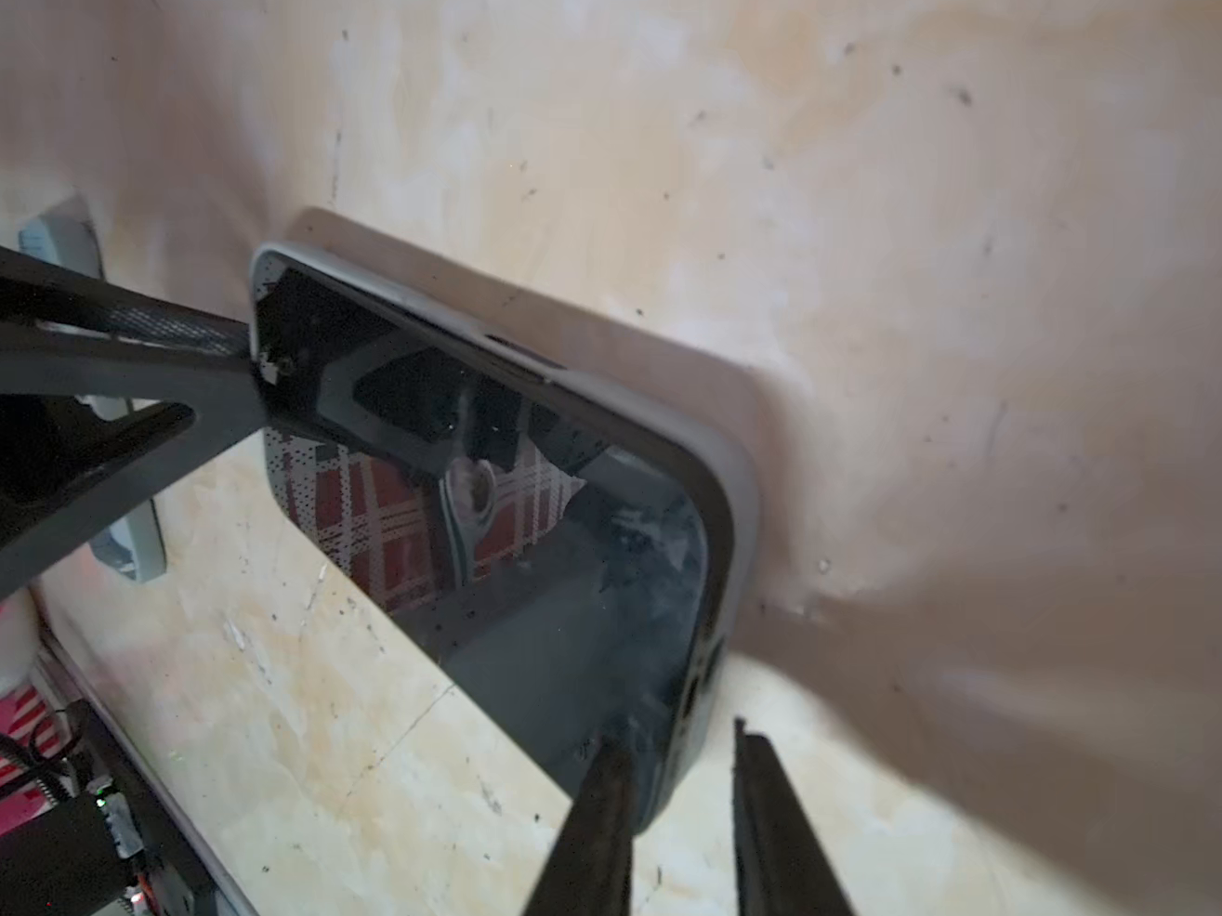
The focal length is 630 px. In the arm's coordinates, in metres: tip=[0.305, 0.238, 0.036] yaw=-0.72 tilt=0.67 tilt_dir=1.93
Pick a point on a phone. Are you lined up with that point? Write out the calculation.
Phone: at (535, 512)
Spot straight below the gripper: (748, 712)
Offset right in the picture ≈ -0.035 m
Offset up in the picture ≈ 0.033 m
Picture right, in the arm's axes = (cos(yaw), sin(yaw)) = (cos(-0.72), sin(-0.72)) = (0.752, -0.659)
Picture up, in the arm's axes = (-sin(yaw), cos(yaw)) = (0.659, 0.752)
Move = offset right · picture right + offset up · picture up = -0.035 · (0.752, -0.659) + 0.033 · (0.659, 0.752) = (-0.005, 0.048) m
New position = tip + move = (0.305, 0.238) + (-0.005, 0.048) = (0.300, 0.286) m
Distance to move = √((-0.005)² + 0.048²) = 0.048 m
Lined up (within 0.02 m)? 0.048 ≥ 0.02, so no
